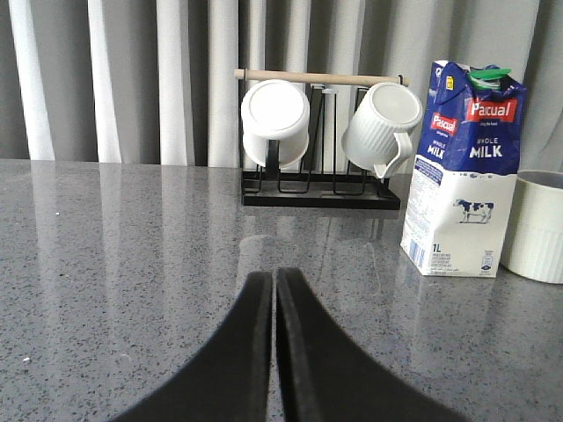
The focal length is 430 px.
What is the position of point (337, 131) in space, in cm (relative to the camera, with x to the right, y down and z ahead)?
(9.9, -10.7, 76.8)

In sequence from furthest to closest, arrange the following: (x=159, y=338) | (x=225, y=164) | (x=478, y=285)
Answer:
(x=225, y=164), (x=478, y=285), (x=159, y=338)

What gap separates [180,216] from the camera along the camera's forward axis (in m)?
0.547

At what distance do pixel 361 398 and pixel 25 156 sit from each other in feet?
2.837

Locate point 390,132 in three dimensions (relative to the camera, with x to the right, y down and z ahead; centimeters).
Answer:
(13.5, -7.4, 53.8)

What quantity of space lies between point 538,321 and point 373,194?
0.314 meters

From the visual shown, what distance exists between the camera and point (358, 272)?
0.435 m

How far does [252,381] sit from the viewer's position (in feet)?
0.222

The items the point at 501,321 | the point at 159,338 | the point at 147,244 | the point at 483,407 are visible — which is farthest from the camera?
the point at 147,244

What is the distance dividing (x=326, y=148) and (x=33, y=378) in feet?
1.953

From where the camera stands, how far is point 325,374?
0.223ft

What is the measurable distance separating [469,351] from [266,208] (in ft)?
1.060

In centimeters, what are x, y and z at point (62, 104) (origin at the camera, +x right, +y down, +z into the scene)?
(-37.4, -14.9, 74.2)

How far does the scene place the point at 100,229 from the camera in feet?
1.646

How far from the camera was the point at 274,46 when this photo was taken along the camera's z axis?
745mm

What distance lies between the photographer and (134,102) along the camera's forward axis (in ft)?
2.461

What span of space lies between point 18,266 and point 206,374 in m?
0.421

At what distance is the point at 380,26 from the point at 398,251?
44.4cm

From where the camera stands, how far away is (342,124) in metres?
0.767

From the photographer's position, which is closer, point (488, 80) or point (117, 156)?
point (488, 80)

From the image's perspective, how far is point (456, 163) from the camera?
391mm

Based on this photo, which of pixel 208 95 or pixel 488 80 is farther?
pixel 208 95

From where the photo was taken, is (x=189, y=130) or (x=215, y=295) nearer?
(x=215, y=295)
